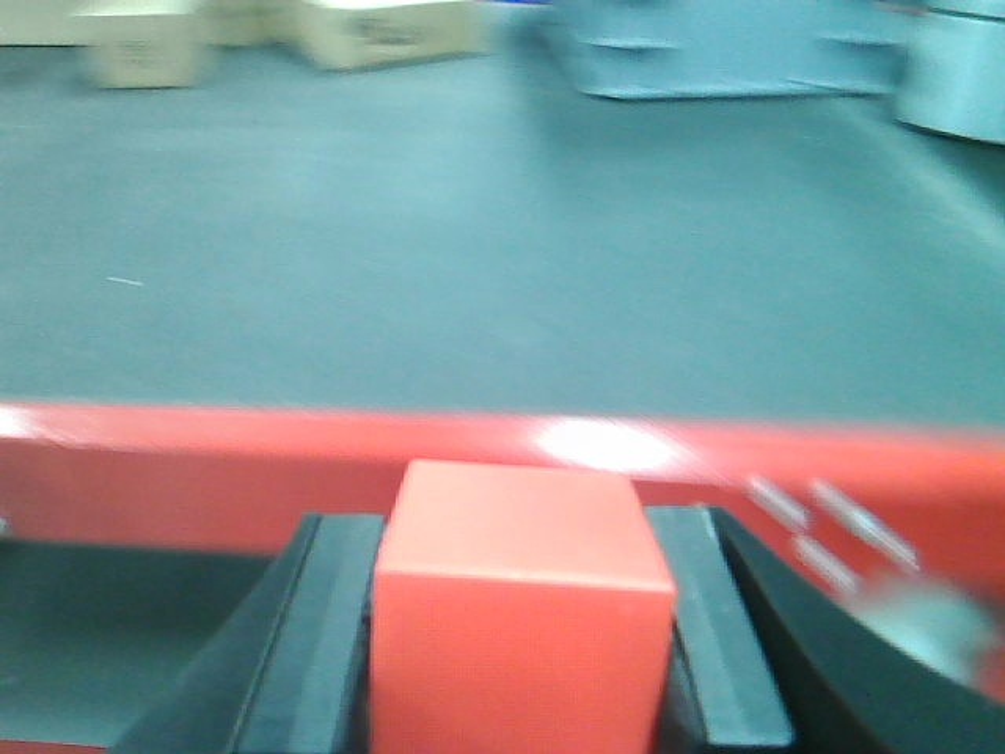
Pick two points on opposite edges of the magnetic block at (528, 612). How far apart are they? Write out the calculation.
Real span ≈ 3.6 cm
Edges: (372, 605), (673, 619)
Span in pixels = √((673 - 372)² + (619 - 605)²) = 301 px
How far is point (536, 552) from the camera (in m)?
0.09
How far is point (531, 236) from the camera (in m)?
0.73
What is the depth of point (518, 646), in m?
0.09
